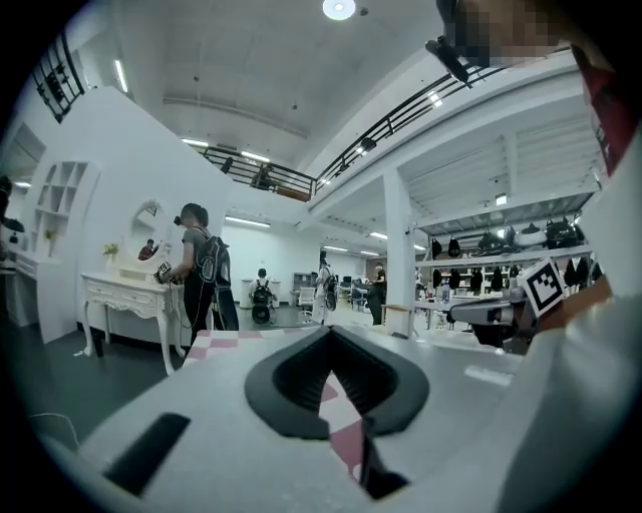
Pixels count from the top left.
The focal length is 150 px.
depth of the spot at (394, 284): 1.54 m
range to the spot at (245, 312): 3.20 m
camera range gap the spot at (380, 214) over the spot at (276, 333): 3.24 m
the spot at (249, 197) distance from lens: 3.22 m
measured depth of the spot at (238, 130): 4.34 m
